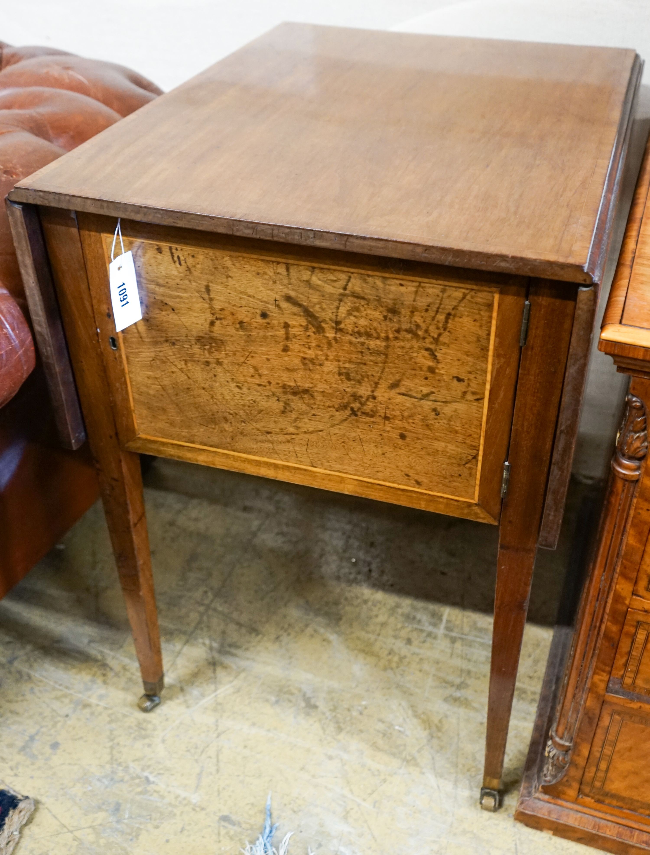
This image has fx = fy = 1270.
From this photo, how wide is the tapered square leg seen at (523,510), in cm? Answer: about 4.2 centimeters
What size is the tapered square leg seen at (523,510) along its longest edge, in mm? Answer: about 580 millimeters
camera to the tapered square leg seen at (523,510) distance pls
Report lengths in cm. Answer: about 141.8 centimeters
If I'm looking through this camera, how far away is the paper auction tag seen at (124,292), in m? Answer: about 1.429 meters
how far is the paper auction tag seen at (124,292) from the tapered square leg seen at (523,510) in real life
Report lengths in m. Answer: about 0.509 meters
